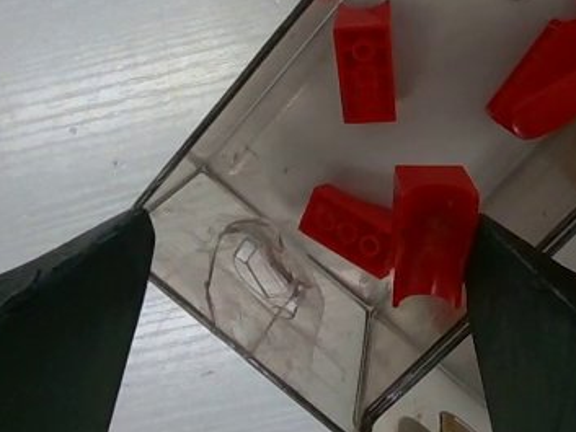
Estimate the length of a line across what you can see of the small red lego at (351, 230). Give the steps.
True size ≈ 1.8 cm
Edges: (341, 255), (364, 201)
Apparent size = sqrt((364 - 341)^2 + (255 - 201)^2) = 59 px
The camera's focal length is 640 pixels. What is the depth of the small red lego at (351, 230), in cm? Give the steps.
Distance from the camera = focal length * true size / apparent size = 640 * 1.8 / 59 = 19.5 cm
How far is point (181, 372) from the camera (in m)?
0.232
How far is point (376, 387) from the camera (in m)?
0.166
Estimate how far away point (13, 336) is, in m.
0.087
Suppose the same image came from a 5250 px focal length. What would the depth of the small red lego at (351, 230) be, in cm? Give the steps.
Distance from the camera = focal length * true size / apparent size = 5250 * 1.8 / 59 = 160.2 cm
